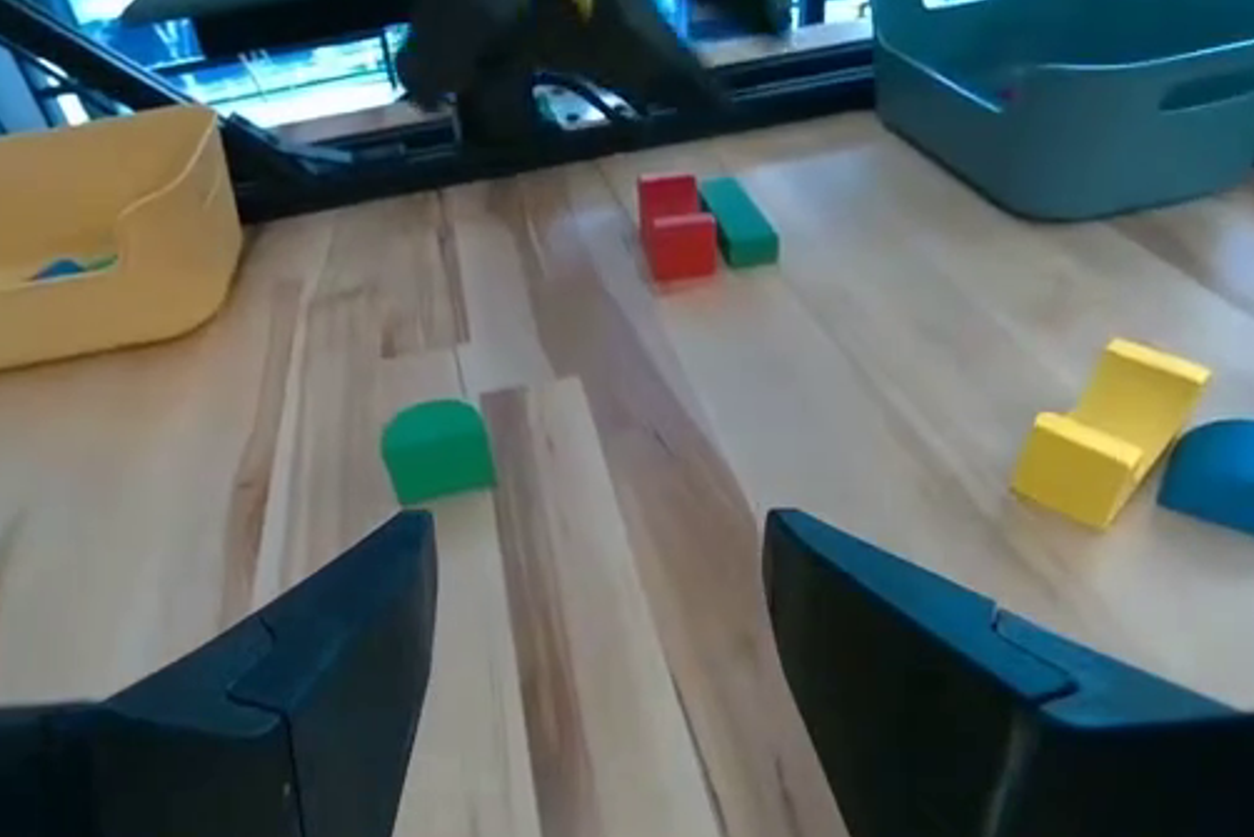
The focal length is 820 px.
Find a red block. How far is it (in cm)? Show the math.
Pixel: (680, 238)
Edge pixels: (645, 248), (718, 248)
Size in the image = 718 - 645 = 73 px
Actual size ≈ 3.5 cm
Depth = focal length × actual size / size in the image = 820 × 3.5 / 73 = 39.3 cm
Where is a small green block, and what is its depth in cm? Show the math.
Pixel: (435, 438)
Edge pixels: (386, 460), (488, 437)
Size in the image = √((488 - 386)² + (460 - 437)²) = 105 px
Actual size ≈ 3.7 cm
Depth = focal length × actual size / size in the image = 820 × 3.7 / 105 = 28.9 cm
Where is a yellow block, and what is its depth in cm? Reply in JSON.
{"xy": [1092, 450], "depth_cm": 24.3}
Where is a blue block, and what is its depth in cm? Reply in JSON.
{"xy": [1242, 465], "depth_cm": 24.2}
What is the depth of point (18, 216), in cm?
47.7
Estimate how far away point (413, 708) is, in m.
0.09
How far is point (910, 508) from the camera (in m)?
0.27
